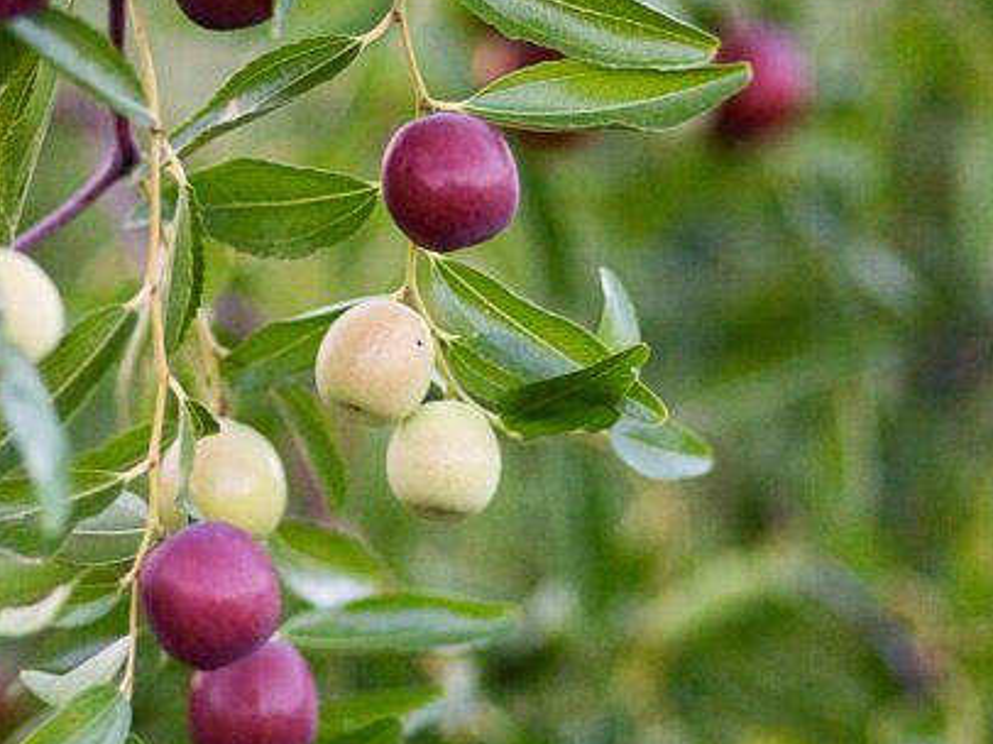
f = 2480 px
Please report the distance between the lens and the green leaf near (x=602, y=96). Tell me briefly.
The estimated depth of the green leaf near (x=602, y=96) from the camera is 36.7 centimeters.
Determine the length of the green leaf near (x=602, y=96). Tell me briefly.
Taking its longest dimension, the green leaf near (x=602, y=96) measures about 4.2 centimeters.
